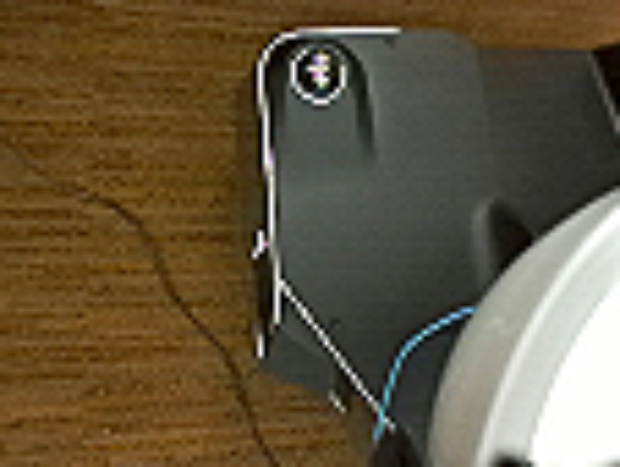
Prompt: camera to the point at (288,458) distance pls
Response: 75.1cm.

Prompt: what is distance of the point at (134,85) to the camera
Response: 72.4cm.

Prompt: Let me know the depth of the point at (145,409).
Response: 69.7cm.

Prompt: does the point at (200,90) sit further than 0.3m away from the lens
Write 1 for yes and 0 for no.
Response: 1

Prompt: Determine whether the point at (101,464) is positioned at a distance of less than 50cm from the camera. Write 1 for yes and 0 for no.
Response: 0

